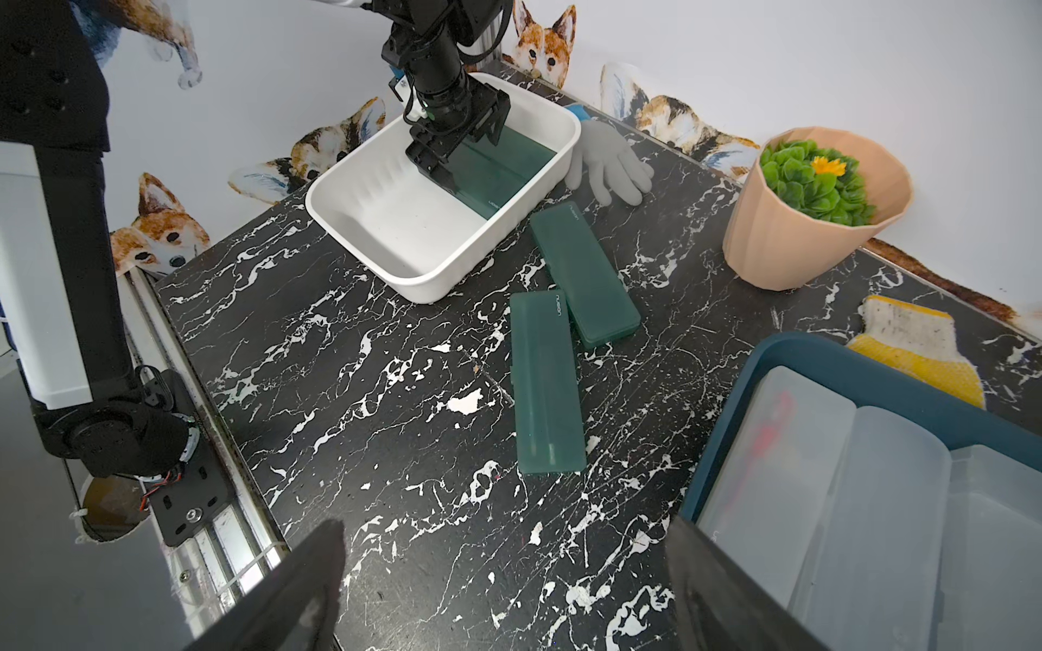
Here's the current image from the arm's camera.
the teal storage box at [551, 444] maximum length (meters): 0.193
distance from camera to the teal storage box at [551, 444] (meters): 0.365
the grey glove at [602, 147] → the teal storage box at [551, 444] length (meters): 0.419
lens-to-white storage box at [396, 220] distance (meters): 0.554
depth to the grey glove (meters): 0.549
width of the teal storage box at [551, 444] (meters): 0.069
